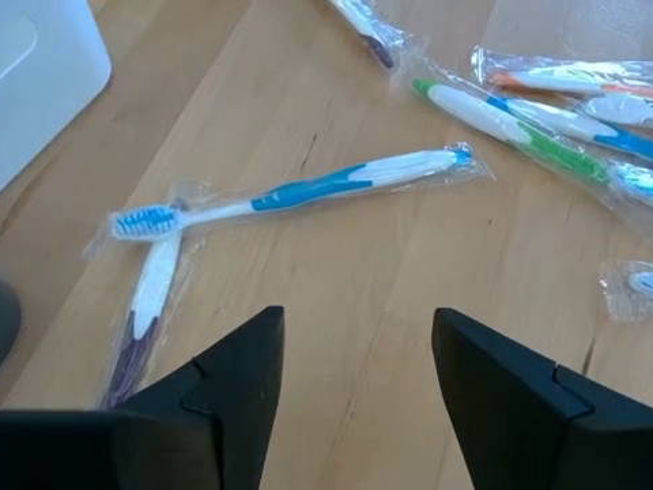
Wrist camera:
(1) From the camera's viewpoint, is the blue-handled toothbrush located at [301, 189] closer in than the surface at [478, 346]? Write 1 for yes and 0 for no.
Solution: 0
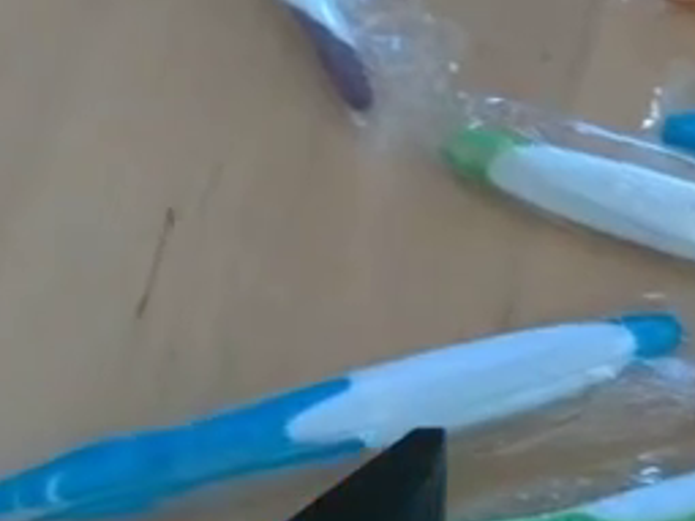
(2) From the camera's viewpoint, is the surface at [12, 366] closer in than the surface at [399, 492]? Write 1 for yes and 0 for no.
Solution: 0
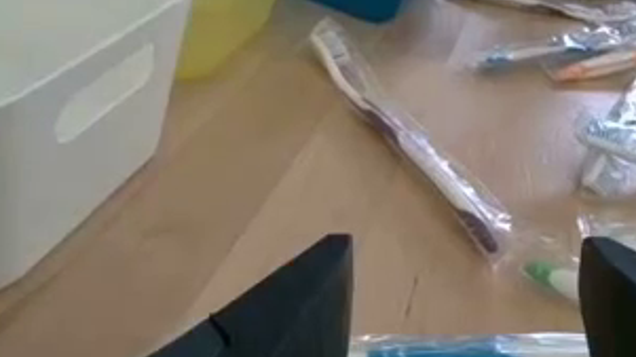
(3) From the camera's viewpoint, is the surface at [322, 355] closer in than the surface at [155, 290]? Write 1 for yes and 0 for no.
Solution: 1
